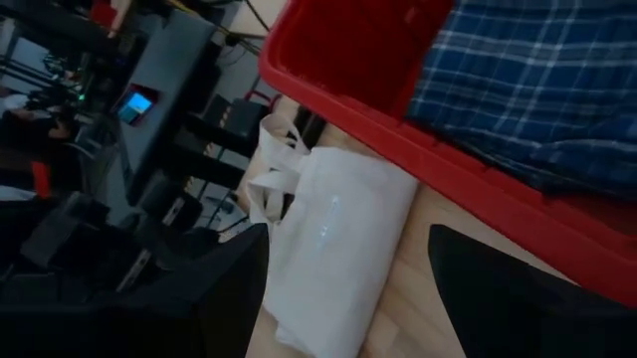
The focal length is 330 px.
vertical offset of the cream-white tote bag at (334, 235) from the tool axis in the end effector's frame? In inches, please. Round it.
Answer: Down by 7in.
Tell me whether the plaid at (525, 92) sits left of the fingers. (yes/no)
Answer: No.
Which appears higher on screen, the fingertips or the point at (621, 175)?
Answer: The point at (621, 175).
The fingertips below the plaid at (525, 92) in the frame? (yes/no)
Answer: Yes.
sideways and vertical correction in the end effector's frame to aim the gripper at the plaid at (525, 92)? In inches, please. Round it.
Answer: Right by 8in / up by 1in.
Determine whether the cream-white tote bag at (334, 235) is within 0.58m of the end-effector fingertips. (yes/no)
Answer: Yes.
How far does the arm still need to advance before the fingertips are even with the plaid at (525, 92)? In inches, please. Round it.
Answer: Roughly 10in.
